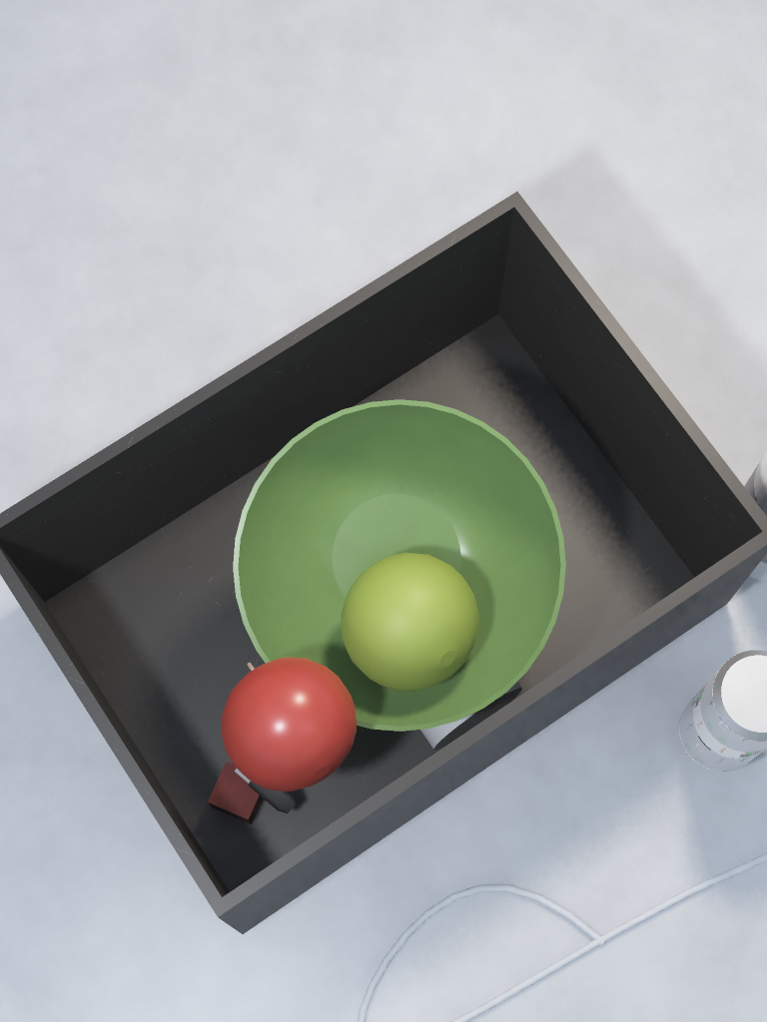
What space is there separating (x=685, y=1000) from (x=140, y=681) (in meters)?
0.40

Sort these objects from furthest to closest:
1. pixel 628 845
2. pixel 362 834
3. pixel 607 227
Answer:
pixel 607 227 > pixel 628 845 > pixel 362 834

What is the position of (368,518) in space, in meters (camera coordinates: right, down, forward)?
(-0.009, 0.005, 1.096)

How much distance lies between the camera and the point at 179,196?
1.26m

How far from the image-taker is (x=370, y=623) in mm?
1026

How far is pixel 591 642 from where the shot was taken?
117.0 centimetres

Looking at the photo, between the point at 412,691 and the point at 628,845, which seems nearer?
the point at 412,691

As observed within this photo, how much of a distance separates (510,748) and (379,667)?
0.14 meters

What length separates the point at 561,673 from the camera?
994 mm

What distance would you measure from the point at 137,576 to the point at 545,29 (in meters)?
0.50

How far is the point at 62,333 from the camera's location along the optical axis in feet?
4.05

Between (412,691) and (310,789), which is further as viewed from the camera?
(310,789)

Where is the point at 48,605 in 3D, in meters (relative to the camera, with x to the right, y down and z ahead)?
(-0.221, 0.062, 1.178)

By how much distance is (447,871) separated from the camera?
1.13 meters

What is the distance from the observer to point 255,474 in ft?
3.95

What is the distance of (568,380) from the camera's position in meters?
1.18

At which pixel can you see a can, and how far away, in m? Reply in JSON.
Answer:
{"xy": [728, 715], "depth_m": 1.024}

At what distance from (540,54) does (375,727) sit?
21.05 inches
